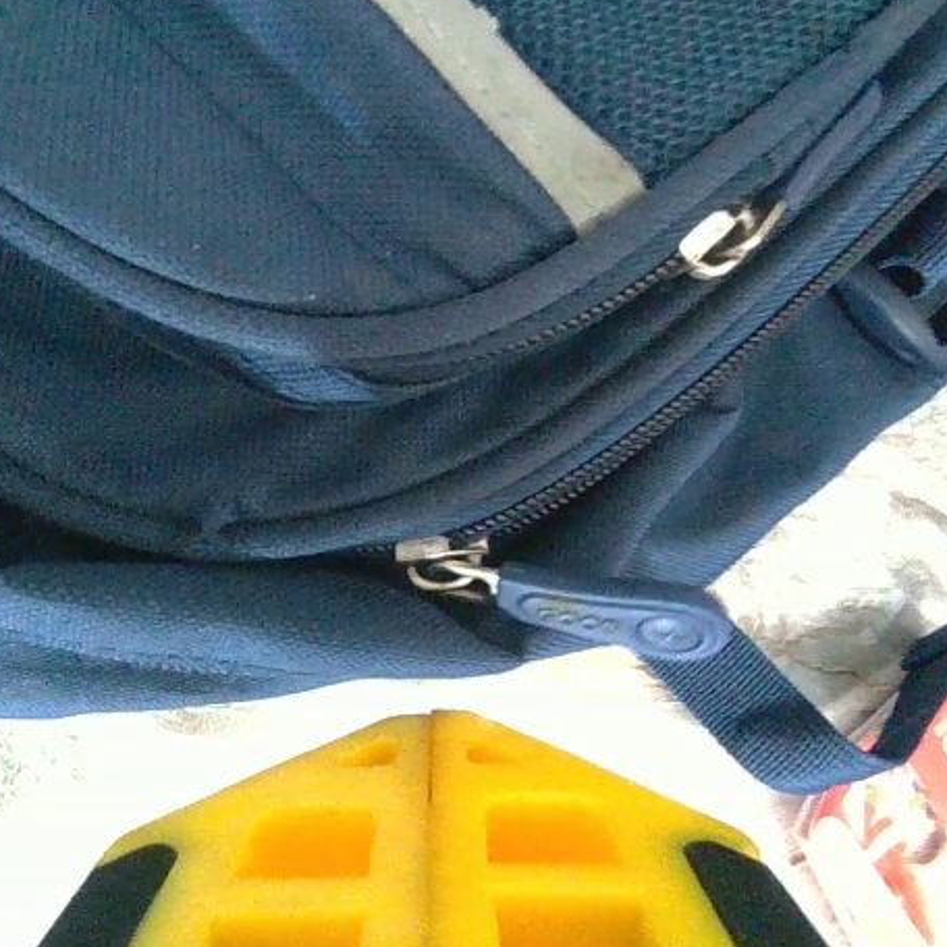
> Report the distance the dark zipper at <621, 451> lies ahead of the fingertips along the gripper's heading. [inches]
1.4
> What is the bag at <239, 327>'s position relative to the fingertips, in the tool frame (inches)? Count right and down and forward as positive.
-0.8, -1.8, 0.8
> Could you tell me how far to the left or right the dark zipper at <621, 451> is from the fingers (inches)? Count right as positive.
1.1
